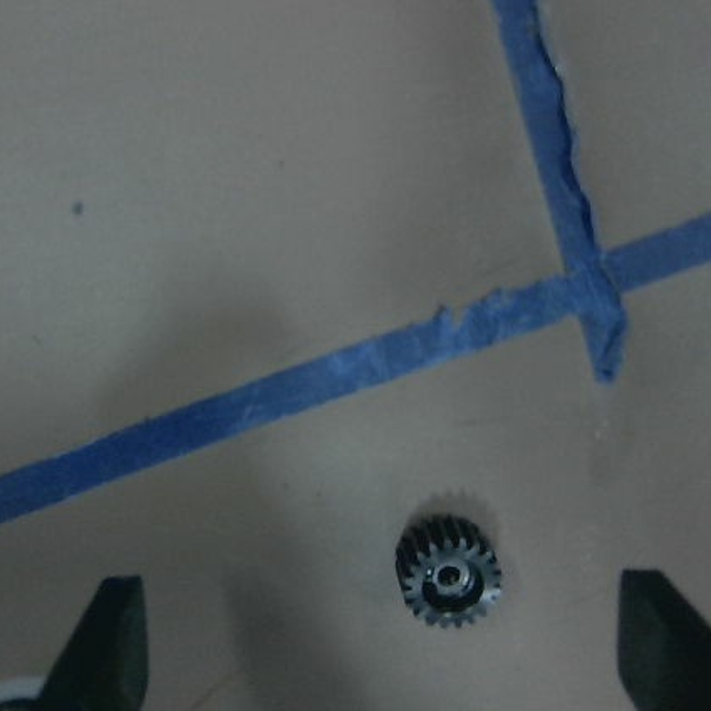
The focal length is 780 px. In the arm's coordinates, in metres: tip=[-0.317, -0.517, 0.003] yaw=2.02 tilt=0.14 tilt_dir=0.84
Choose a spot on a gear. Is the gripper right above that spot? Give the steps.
Gear: pixel (443, 560)
Spot straight below the gripper: (368, 552)
Error right in the picture: about 0.017 m
Error up in the picture: about 0.000 m
Picture right, in the arm's axes = (cos(yaw), sin(yaw)) = (cos(2.02), sin(2.02)) = (-0.434, 0.901)
Picture up, in the arm's axes = (-sin(yaw), cos(yaw)) = (-0.901, -0.434)
Move = error right * picture right + error up * picture up = 0.017 * (-0.434, 0.901) + 0.000 * (-0.901, -0.434) = (-0.007, 0.015) m
Target = tip + move = (-0.317, -0.517) + (-0.007, 0.015) = (-0.324, -0.502) m
Distance to move = sqrt((-0.007)^2 + 0.015^2) = 0.017 m
Lined up (within 0.02 m)? 0.017 < 0.02, so yes
